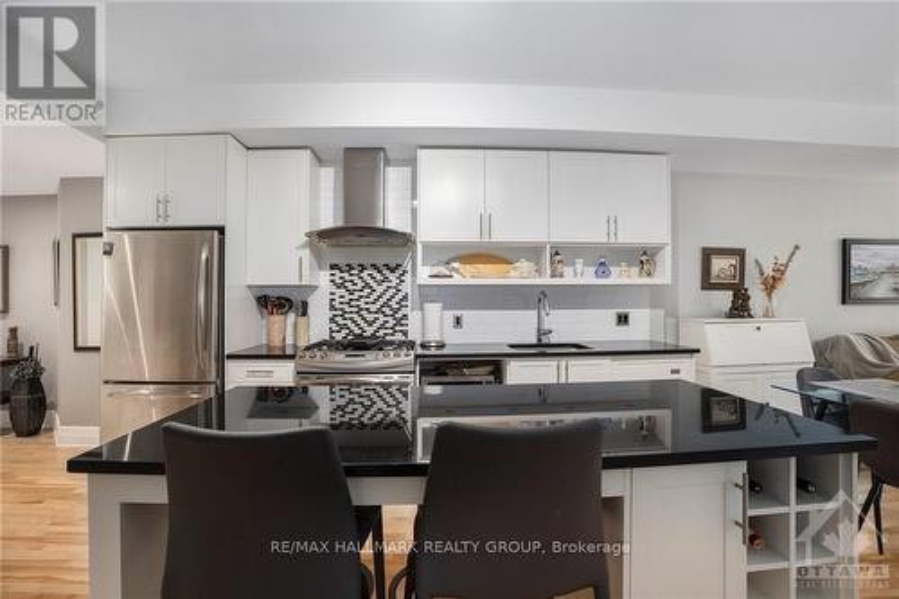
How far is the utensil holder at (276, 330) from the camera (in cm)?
360.0
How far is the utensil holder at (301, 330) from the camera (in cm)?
363.7
